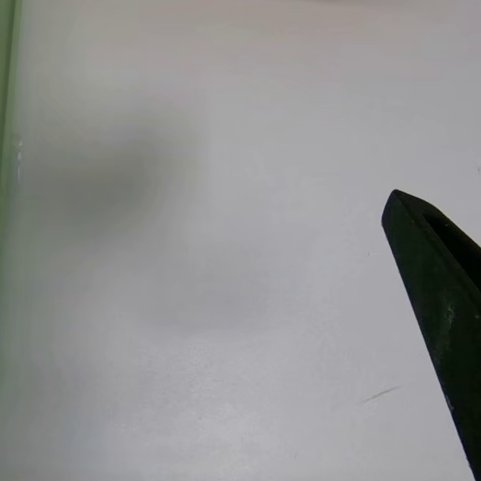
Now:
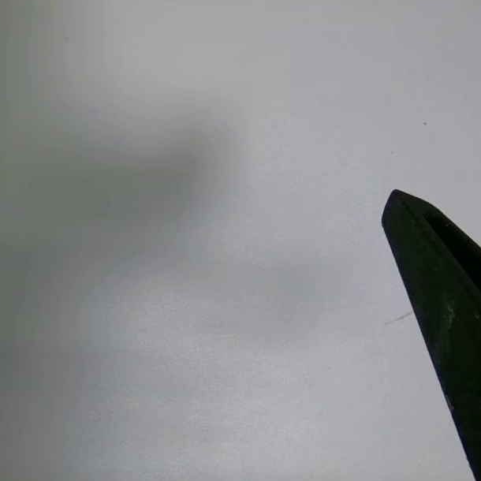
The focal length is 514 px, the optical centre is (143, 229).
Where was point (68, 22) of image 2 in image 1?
[100, 129]
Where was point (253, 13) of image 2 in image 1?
[257, 131]
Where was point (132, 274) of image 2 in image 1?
[144, 352]
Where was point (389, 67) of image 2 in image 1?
[368, 182]
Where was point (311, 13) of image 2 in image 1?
[305, 133]
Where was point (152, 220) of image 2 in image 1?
[164, 304]
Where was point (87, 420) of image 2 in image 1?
out of view
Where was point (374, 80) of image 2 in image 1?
[356, 192]
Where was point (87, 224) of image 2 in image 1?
[107, 305]
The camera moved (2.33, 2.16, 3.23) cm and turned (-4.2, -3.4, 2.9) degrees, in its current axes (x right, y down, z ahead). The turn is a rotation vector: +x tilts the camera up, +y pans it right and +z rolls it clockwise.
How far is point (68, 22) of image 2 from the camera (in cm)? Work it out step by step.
In image 1: (100, 129)
Lens distortion: small
With the camera's turn undone = (100, 129) rotated by (4.2, 3.4, -2.9) degrees = (124, 91)
Disparity in y = 91 − 22 = 69 px
Pixels from centre = 91 − 229 = -138 px
Depth = (focal length × move down − pixels from centre × move ahead) / disparity = (514 × 2.16 − (-138) × 3.23) / 69 = (1110.24 − (-445.74)) / 69 = 1555.98 / 69 = 22.6 cm
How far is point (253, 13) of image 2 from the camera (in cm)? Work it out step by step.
In image 1: (257, 131)
Lens distortion: small
With the camera's turn undone = (257, 131) rotated by (4.2, 3.4, -2.9) degrees = (285, 83)
Disparity in y = 83 − 13 = 70 px
Pixels from centre = 83 − 229 = -146 px
Depth = (focal length × move down − pixels from centre × move ahead) / disparity = (514 × 2.16 − (-146) × 3.23) / 70 = (1110.24 − (-471.58)) / 70 = 1581.82 / 70 = 22.6 cm
